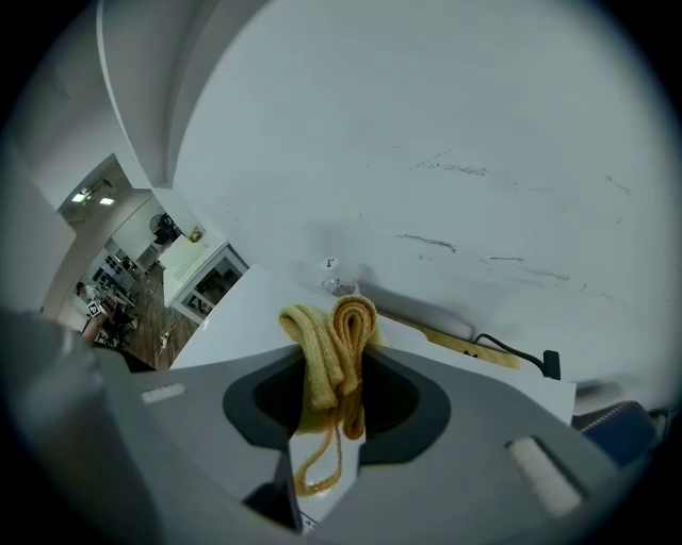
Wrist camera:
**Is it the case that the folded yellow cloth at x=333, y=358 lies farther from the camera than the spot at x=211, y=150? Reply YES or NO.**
NO

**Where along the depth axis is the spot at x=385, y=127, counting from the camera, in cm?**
12.7 cm

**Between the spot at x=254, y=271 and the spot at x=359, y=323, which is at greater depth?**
the spot at x=254, y=271

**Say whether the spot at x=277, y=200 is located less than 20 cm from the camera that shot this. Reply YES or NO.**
NO

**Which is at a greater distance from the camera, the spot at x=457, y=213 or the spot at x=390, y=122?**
the spot at x=457, y=213

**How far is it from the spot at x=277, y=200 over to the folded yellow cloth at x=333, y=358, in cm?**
33.5 cm

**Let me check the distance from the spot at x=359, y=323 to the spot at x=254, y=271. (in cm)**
21.7 cm

